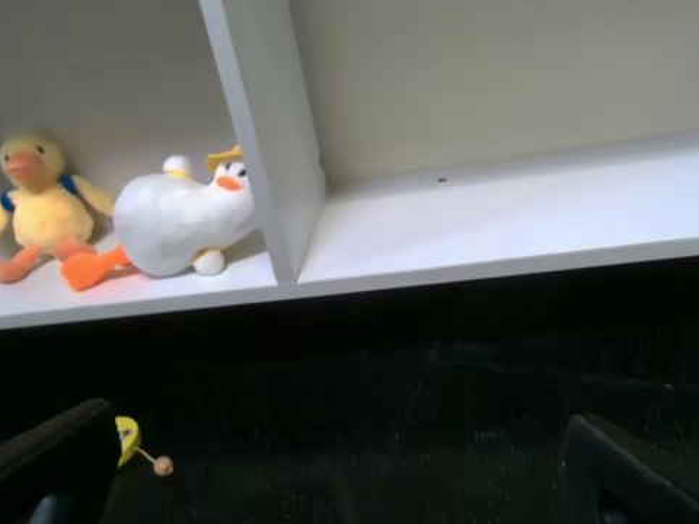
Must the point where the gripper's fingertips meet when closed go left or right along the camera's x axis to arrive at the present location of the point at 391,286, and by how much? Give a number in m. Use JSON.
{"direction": "right", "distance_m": 0.028}

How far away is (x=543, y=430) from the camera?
0.944 ft

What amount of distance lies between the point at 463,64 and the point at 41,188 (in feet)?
1.312

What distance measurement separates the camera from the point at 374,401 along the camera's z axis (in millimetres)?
333

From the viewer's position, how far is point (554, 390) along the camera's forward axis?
1.024 feet

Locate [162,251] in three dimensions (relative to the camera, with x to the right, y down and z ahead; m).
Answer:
(-0.136, -0.008, 0.345)

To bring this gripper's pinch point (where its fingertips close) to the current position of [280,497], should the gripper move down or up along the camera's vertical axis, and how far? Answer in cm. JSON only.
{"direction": "down", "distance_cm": 10.8}

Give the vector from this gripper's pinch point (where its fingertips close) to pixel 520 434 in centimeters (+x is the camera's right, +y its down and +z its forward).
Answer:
(10.4, 7.3, 18.8)

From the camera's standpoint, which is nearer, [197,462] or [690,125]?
[197,462]

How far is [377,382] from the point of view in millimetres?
350

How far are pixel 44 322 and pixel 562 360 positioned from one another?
1.250 feet

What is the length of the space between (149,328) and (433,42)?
387 millimetres

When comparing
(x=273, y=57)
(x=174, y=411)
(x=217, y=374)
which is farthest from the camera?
(x=217, y=374)

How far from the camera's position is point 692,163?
38.3 centimetres

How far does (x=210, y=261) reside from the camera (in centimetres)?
35.1

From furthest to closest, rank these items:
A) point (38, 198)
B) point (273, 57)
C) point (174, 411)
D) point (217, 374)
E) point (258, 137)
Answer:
1. point (38, 198)
2. point (217, 374)
3. point (174, 411)
4. point (273, 57)
5. point (258, 137)

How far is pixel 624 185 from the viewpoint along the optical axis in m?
0.369

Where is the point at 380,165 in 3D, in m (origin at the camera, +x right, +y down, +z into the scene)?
(0.032, -0.098, 0.487)

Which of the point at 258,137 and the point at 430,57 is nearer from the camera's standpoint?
the point at 258,137

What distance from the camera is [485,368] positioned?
340 mm

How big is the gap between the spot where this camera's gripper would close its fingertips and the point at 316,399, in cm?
25.7

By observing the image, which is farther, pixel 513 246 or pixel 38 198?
pixel 38 198

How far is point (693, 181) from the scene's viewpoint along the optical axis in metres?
0.355

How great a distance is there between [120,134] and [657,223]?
0.462m

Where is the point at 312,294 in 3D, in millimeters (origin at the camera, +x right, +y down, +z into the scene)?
(-25, 22, 322)

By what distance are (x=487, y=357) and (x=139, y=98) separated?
38.9 cm

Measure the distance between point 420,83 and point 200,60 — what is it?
0.204m
